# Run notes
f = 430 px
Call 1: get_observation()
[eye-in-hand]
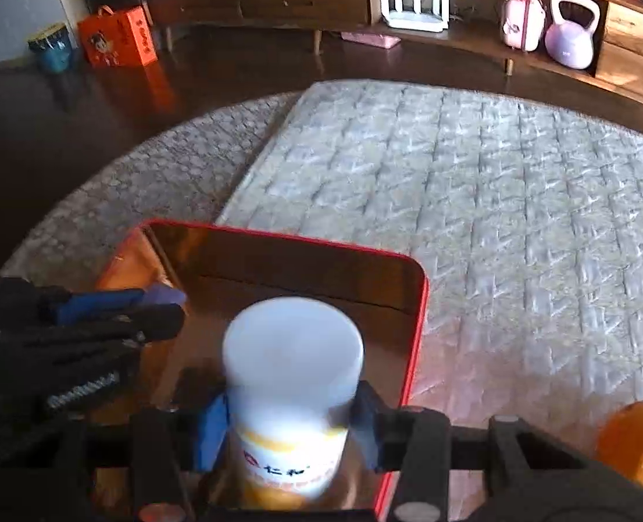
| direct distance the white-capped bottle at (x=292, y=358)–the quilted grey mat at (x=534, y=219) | 27.9 cm |
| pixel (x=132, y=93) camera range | 168.8 cm |
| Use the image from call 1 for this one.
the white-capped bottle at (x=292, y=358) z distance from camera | 11.4 cm |
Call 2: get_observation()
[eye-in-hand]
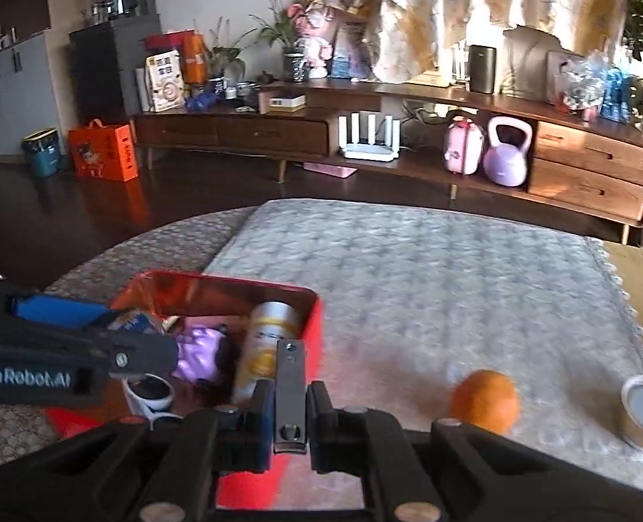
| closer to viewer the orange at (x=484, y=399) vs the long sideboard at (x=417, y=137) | The orange |
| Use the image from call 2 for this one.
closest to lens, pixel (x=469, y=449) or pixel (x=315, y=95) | Pixel (x=469, y=449) |
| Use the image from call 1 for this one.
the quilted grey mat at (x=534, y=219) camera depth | 31.9 cm |
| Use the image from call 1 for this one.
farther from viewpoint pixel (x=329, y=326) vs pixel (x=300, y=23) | Pixel (x=300, y=23) |
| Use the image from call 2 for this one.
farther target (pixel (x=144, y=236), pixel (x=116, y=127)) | Pixel (x=116, y=127) |
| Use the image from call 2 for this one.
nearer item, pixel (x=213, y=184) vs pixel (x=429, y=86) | Pixel (x=429, y=86) |
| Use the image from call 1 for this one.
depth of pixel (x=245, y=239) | 24.9 cm |
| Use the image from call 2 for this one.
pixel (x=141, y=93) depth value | 206.6 cm |
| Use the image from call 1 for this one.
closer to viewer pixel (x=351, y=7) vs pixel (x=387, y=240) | Pixel (x=387, y=240) |
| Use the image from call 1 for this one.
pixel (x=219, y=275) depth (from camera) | 28.9 cm |
